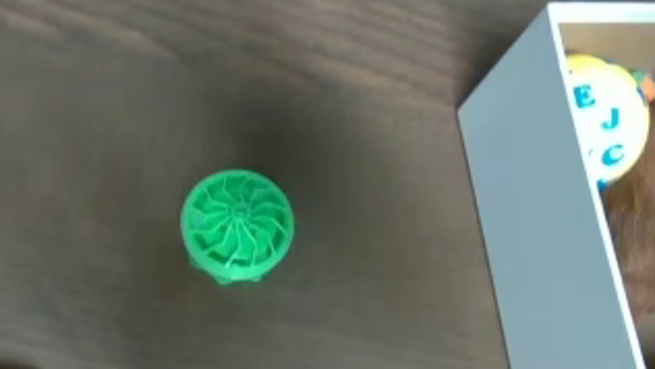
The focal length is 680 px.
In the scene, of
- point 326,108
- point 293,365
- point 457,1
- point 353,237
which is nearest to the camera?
point 293,365

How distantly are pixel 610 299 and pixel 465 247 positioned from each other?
106 mm

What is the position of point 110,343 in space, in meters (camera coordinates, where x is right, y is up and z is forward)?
(-0.099, -0.072, 0.301)

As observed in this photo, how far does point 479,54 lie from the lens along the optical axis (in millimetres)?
404

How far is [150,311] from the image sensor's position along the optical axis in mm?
309

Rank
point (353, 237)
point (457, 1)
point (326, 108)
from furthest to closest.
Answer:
point (457, 1) > point (326, 108) > point (353, 237)

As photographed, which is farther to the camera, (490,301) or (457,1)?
(457,1)

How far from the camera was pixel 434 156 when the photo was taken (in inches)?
14.66

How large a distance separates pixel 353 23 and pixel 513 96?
0.112 meters

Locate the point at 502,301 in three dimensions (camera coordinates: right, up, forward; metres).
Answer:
(0.090, -0.060, 0.342)

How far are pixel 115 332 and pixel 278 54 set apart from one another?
0.561ft

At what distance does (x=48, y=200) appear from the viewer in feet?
1.046

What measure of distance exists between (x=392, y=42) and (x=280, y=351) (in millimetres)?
188

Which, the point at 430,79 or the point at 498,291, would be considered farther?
the point at 430,79

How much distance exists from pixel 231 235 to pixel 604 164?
16.9 centimetres

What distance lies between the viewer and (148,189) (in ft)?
1.086

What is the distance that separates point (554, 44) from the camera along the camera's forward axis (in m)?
0.287

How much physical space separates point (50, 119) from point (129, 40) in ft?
0.196

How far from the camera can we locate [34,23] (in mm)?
351

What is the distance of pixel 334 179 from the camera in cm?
35.5

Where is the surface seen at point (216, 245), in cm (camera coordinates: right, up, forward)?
(-5.0, -2.8, 30.0)

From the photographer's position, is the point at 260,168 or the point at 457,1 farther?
the point at 457,1

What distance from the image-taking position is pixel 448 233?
35.7 centimetres
